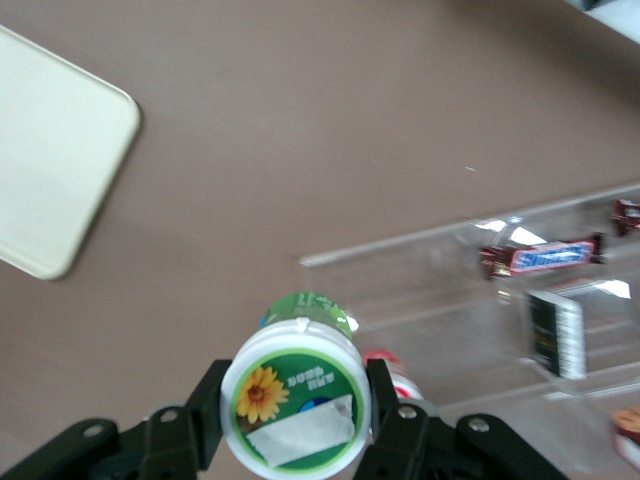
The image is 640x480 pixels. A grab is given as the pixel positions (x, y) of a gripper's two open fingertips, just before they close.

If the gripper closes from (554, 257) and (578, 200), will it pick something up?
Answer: No

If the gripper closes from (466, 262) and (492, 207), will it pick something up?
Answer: No

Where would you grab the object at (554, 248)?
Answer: [[532, 235], [536, 274]]

